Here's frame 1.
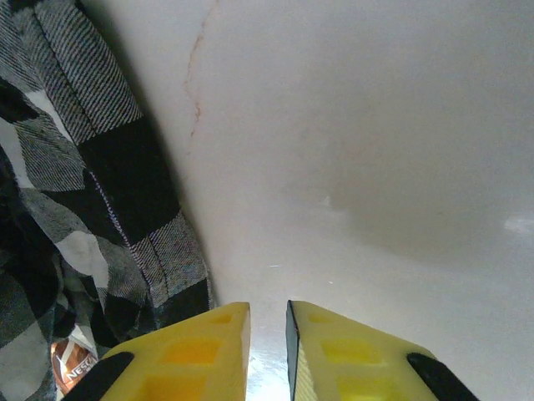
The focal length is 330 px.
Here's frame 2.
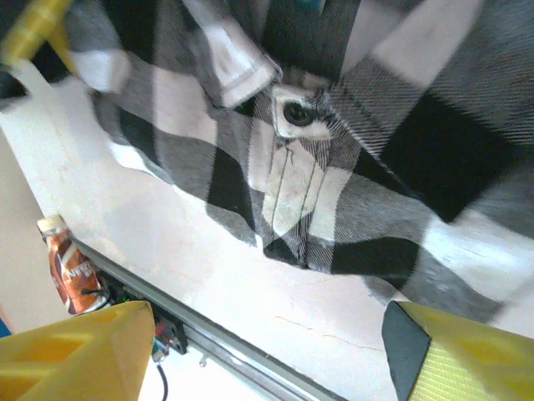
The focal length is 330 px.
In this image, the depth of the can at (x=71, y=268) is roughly 0.518 m.
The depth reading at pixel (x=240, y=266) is 0.292 m.
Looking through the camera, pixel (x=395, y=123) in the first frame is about 0.073 m away.
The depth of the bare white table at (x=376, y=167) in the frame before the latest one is 0.081 m.
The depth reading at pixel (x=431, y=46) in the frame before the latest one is 0.061 m.
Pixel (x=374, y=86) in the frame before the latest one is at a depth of 0.071 m.
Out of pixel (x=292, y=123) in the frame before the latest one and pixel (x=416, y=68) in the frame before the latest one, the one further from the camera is pixel (x=292, y=123) in the frame before the latest one.
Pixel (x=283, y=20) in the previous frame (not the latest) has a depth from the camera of 0.074 m.
